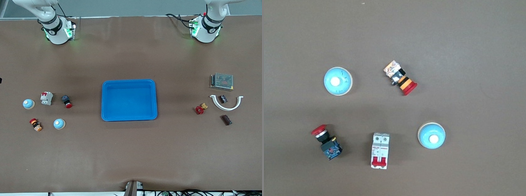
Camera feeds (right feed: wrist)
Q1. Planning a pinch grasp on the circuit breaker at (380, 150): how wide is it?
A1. roughly 3.6 centimeters

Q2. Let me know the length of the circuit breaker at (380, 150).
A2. roughly 7.9 centimeters

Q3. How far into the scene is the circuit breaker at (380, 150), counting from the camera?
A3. roughly 52.0 centimeters

